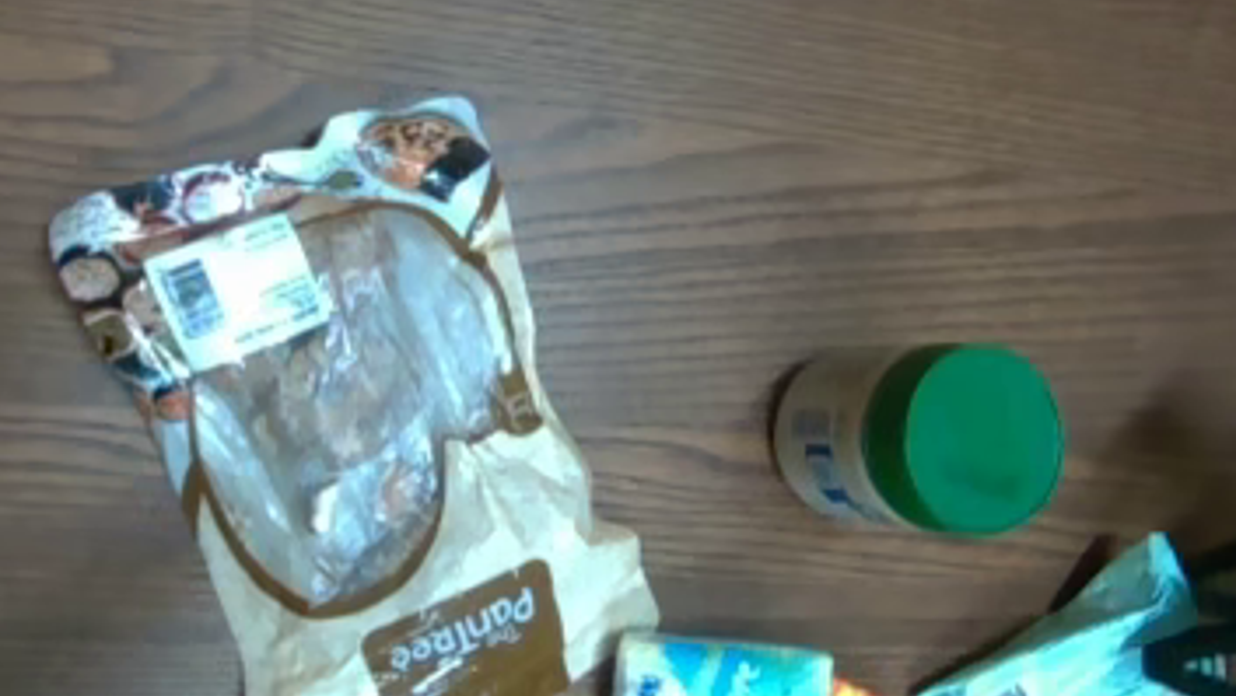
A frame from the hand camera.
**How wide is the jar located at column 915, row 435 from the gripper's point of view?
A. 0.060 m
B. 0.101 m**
A.

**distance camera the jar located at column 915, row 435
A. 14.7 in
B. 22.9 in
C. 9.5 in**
A.

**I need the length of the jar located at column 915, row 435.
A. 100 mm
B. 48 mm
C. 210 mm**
A.

